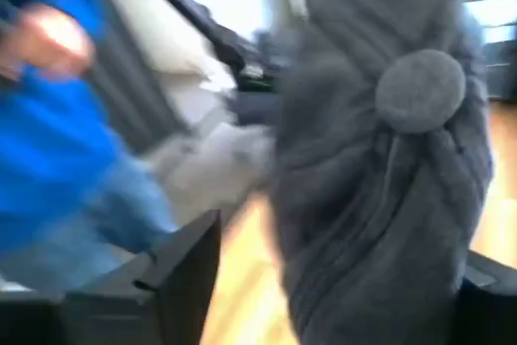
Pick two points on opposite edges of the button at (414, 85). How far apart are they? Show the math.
Real size ≈ 1.4 cm
Opposite edges: (392, 66), (451, 117)
Apparent size = √((451 − 392)² + (117 − 66)²) = 78 px
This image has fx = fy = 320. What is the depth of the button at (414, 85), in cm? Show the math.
Depth = focal length × real size / apparent size = 320 × 1.4 / 78 = 5.7 cm
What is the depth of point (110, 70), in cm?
200.0
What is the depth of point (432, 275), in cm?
6.2
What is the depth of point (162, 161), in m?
2.41
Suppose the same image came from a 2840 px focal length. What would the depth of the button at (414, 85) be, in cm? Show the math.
Depth = focal length × real size / apparent size = 2840 × 1.4 / 78 = 51.0 cm
